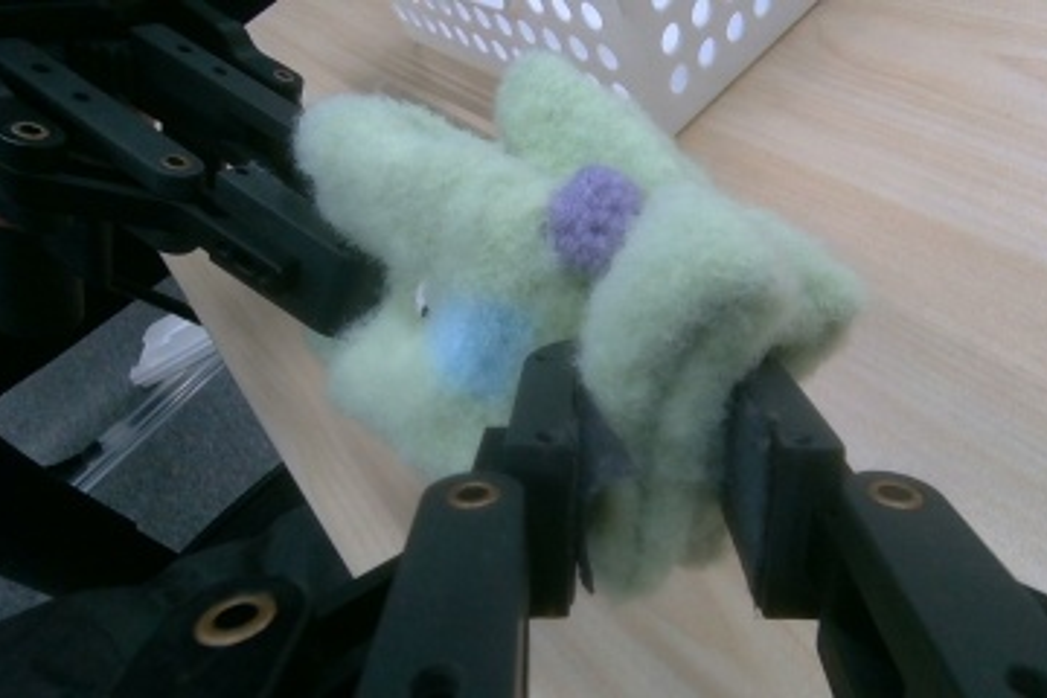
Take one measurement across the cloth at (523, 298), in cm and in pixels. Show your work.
Real span ≈ 6.5 cm
Opposite edges: (417, 463), (643, 114)
Apparent span = √((643 - 417)² + (463 - 114)²) = 416 px
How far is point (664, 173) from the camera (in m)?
0.09
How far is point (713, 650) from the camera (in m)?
0.14
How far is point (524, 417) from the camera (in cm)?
7.6
